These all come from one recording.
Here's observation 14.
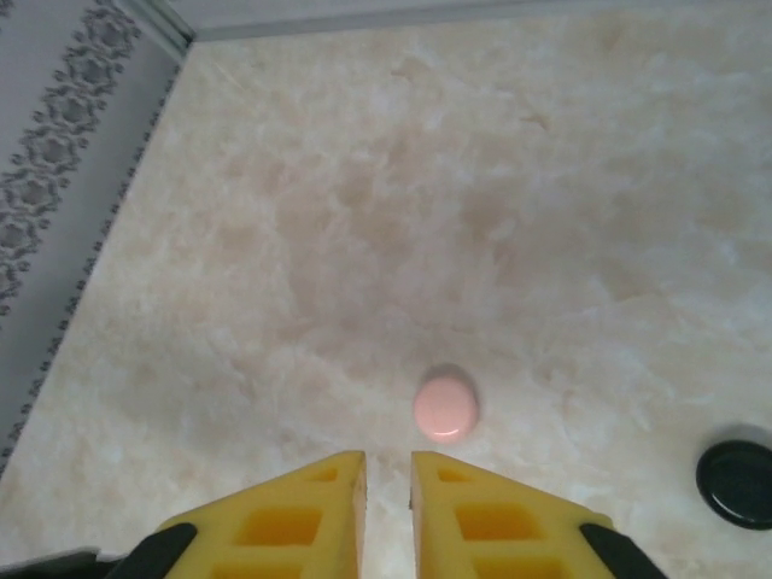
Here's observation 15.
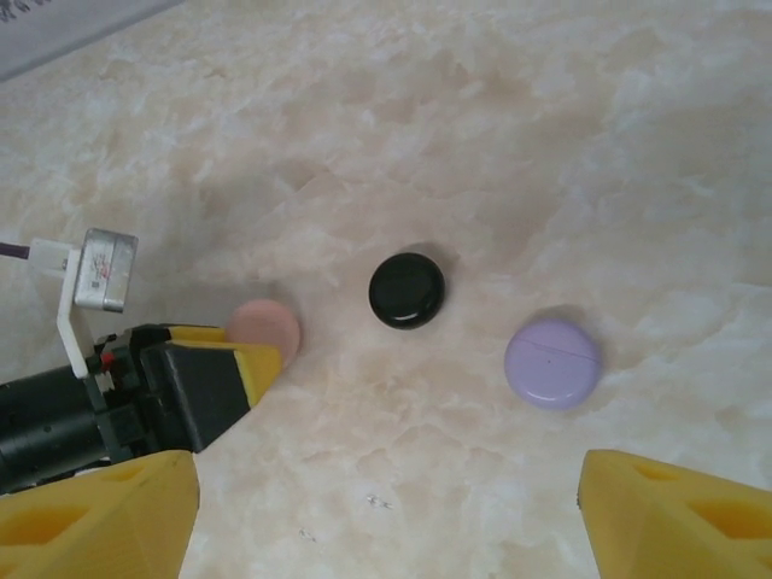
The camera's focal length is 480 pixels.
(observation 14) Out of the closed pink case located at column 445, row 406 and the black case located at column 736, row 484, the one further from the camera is the closed pink case.
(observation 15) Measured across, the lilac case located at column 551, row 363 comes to five centimetres.
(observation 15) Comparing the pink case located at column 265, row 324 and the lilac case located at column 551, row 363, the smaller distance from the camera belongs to the lilac case.
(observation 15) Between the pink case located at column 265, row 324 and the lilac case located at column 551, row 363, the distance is eighteen centimetres.
